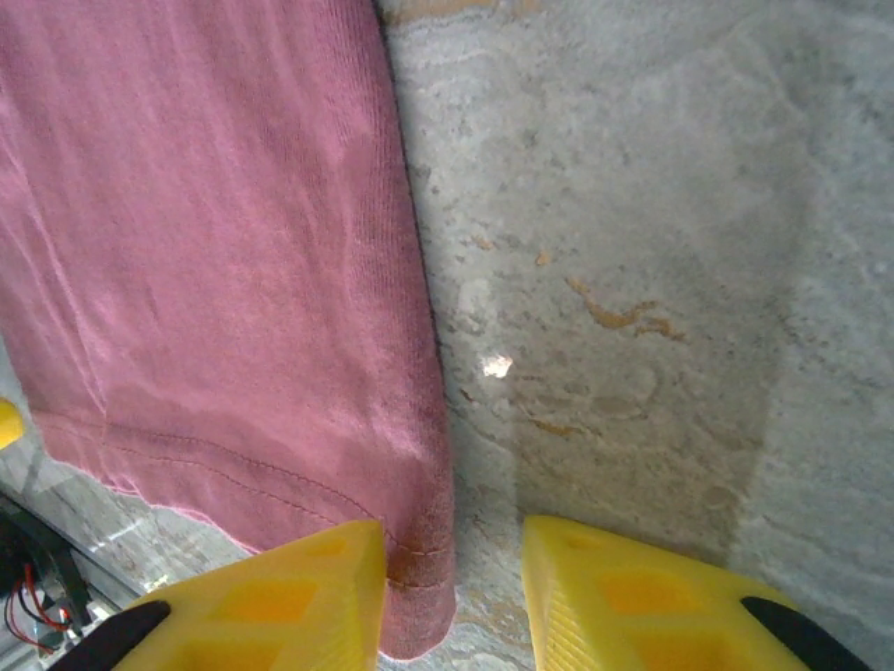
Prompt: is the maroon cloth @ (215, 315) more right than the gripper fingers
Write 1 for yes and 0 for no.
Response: 0

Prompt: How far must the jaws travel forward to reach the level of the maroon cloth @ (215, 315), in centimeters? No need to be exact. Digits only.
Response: 4

